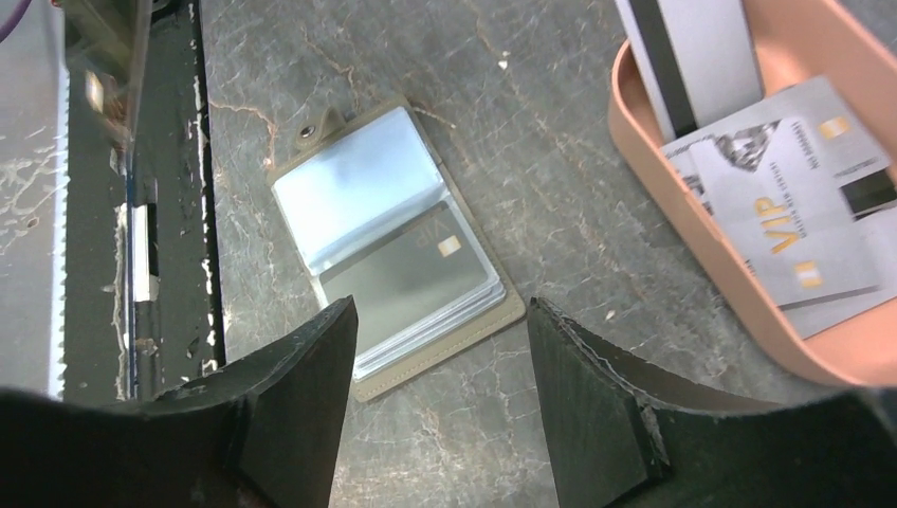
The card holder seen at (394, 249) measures 3.9 in across.
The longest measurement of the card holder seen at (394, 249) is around 6.2 in.
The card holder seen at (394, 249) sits 10.0 in from the camera.
